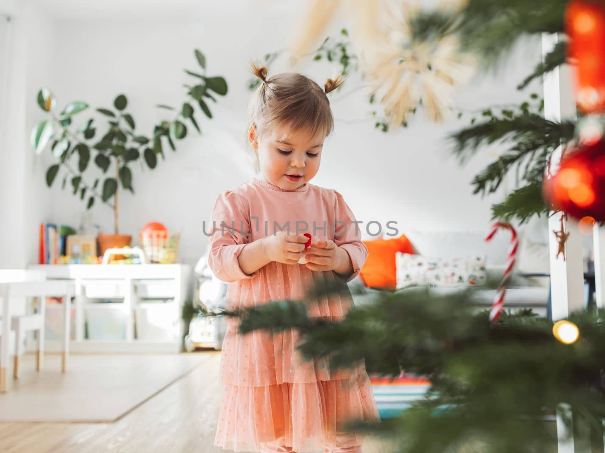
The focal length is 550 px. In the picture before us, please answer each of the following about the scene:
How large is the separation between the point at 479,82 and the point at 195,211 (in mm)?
4172

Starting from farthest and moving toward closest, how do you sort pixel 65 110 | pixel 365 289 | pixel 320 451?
pixel 65 110, pixel 320 451, pixel 365 289

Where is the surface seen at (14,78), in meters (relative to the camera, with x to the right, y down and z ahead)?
(-2.00, -1.03, 3.79)

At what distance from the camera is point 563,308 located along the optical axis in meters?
1.03

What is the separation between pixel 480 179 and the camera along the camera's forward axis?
40 cm

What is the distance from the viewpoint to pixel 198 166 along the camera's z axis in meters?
4.31

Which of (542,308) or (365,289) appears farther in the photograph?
(542,308)

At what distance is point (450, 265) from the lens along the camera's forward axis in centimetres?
346

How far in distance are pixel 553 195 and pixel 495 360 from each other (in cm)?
13

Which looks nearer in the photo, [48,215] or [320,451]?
[320,451]

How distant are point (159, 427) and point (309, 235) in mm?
1170

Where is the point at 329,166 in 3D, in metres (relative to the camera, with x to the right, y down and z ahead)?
(0.21, -0.47, 4.28)

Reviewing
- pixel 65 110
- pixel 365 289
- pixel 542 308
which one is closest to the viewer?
pixel 365 289

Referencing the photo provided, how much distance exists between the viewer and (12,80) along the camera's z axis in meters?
3.78

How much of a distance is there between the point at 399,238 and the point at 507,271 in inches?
145

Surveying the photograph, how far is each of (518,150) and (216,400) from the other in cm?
204

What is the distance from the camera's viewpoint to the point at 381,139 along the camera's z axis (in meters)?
4.25

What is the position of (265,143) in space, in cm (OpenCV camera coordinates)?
(-7, -16, 109)

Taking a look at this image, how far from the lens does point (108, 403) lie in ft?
6.99

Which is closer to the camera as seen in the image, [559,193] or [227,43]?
[559,193]

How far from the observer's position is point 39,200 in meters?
4.07

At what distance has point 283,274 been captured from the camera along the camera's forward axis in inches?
43.0

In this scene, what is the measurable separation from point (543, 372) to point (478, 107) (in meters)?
4.18
